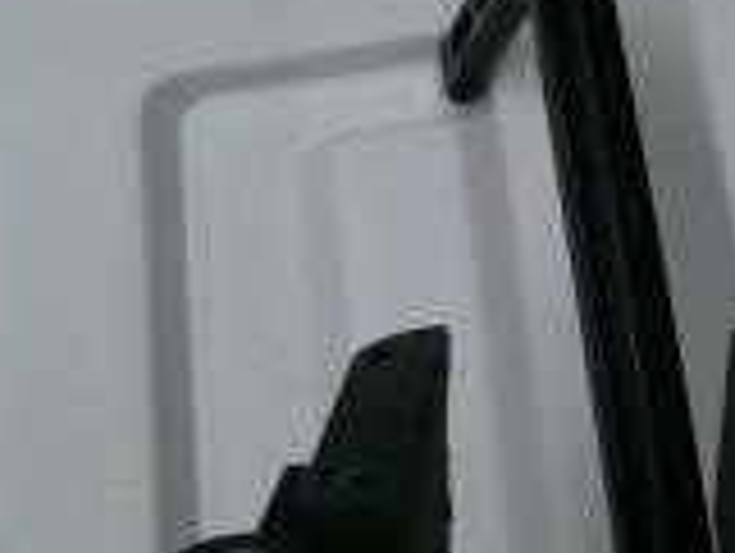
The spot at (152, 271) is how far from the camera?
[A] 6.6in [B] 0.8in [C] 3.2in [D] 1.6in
[A] 6.6in

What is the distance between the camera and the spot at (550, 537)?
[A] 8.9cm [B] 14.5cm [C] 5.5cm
[B] 14.5cm

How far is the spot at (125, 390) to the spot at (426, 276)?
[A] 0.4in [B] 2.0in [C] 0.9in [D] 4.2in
[B] 2.0in

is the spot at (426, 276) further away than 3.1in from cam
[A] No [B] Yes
[B] Yes

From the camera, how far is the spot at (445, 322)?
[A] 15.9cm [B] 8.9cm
[A] 15.9cm

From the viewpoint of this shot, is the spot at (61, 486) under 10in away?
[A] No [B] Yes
[B] Yes

